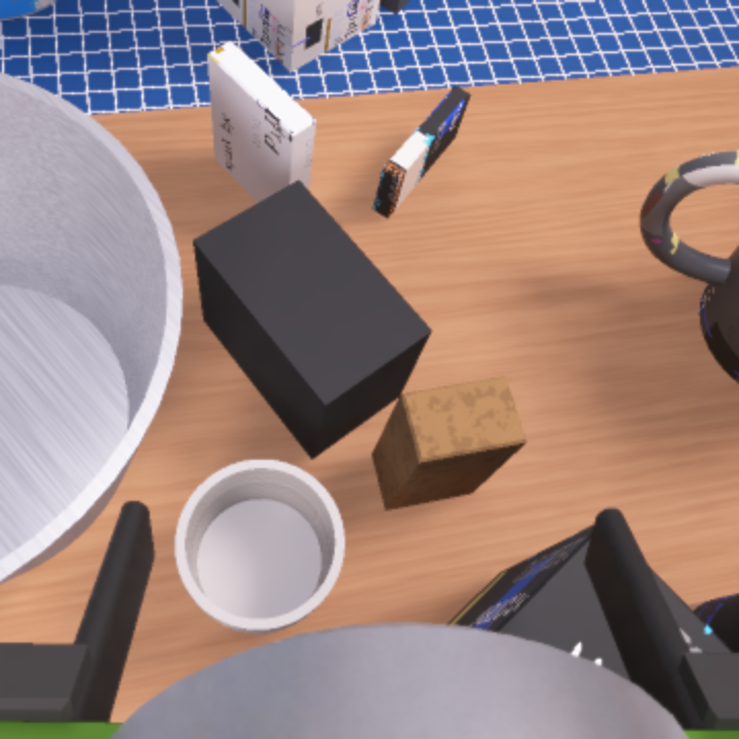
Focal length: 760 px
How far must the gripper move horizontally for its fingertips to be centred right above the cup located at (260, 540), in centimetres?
2
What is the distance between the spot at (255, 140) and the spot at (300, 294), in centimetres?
7
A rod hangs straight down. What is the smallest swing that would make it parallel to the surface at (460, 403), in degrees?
90
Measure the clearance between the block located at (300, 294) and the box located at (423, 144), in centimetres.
4
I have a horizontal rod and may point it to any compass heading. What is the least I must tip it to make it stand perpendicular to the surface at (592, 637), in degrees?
90
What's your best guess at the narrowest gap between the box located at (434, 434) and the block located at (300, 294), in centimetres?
1
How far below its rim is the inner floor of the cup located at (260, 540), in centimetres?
3
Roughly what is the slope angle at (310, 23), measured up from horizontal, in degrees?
90
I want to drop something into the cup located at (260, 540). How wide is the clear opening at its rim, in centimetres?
4
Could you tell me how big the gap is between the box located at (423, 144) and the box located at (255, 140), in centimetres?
3
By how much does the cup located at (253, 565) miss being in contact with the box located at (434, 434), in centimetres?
2
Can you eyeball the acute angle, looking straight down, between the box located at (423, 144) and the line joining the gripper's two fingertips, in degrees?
56
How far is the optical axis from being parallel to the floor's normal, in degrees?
25
